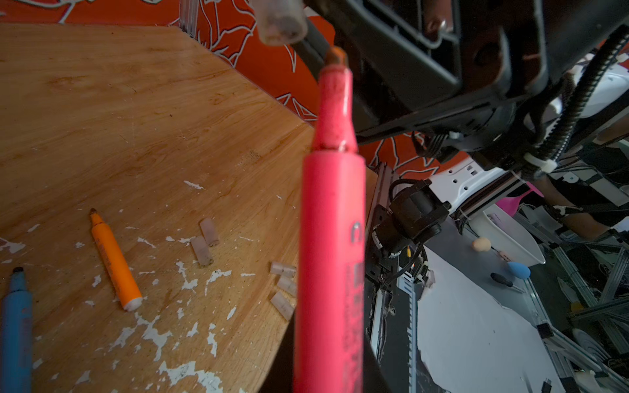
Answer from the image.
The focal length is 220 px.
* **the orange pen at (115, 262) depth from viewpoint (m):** 0.231
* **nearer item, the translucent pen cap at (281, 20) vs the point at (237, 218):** translucent pen cap at (281, 20)
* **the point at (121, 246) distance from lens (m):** 0.253
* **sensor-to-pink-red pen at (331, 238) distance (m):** 0.046
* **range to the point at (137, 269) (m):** 0.248
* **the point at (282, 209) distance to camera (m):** 0.399
